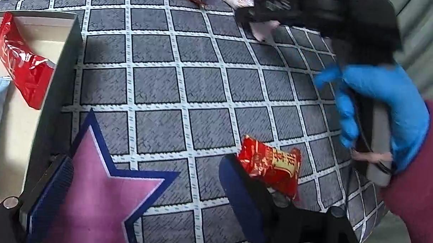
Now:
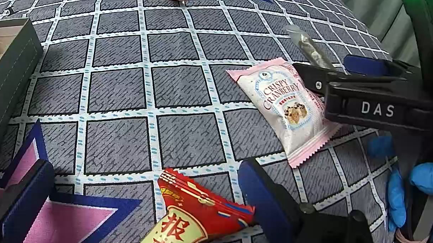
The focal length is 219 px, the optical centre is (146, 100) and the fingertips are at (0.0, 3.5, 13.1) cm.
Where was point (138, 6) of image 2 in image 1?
[165, 5]
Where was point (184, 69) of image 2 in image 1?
[207, 70]
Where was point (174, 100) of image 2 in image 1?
[200, 96]
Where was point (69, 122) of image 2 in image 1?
[120, 112]
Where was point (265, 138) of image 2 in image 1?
[261, 130]
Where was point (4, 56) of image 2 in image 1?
[61, 53]
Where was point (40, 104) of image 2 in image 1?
[91, 95]
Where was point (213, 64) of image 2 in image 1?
[228, 68]
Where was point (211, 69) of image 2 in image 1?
[227, 72]
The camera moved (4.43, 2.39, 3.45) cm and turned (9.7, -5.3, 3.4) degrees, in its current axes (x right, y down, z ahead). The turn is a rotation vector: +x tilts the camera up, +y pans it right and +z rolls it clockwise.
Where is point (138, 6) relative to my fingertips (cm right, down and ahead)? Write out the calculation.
In image 1: (165, 5)
Lens distortion: small
Without the rotation = (165, 5) rotated by (-9.7, 5.3, -3.4) degrees = (180, 44)
Shift in x = 180 − 138 = 42 px
Pixels from centre = 180 − 146 = 34 px
Depth = (focal length × move right − pixels from centre × move ahead) ÷ shift = (219 × 4.43 − 34 × 3.45) ÷ 42 = (970.17 − 117.3) ÷ 42 = 852.87 ÷ 42 = 20.3 cm
Right of the camera ≈ -0.7 cm
Down from the camera ≈ -9.3 cm
From the fingertips = (right, down, depth) − fingertips = (-0.7, -9.3, 20.3) − (0.0, 3.5, 13.1) = (-0.7, -12.8, 7.2) cm
Is that point where the fingertips would close? no
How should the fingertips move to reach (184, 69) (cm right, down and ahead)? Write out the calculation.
In image 1: (207, 70)
Lens distortion: small
Without the rotation = (207, 70) rotated by (-9.7, 5.3, -3.4) degrees = (228, 103)
Shift in x = 228 − 184 = 44 px
Pixels from centre = 228 − 146 = 82 px
Depth = (focal length × move right − pixels from centre × move ahead) ÷ shift = (219 × 4.43 − 82 × 3.45) ÷ 44 = (970.17 − 282.9) ÷ 44 = 687.27 ÷ 44 = 15.6 cm
Right of the camera = (x − centre x) × depth ÷ focal length = (184 − 146) × 15.6 ÷ 219 = 2.7 cm
Down from the camera = (y − centre y) × depth ÷ focal length = (69 − 100) × 15.6 ÷ 219 = -2.2 cm
From the fingertips = (right, down, depth) − fingertips = (2.7, -2.2, 15.6) − (0.0, 3.5, 13.1) = (2.7, -5.7, 2.5) cm
Is that point where the fingertips would close? no
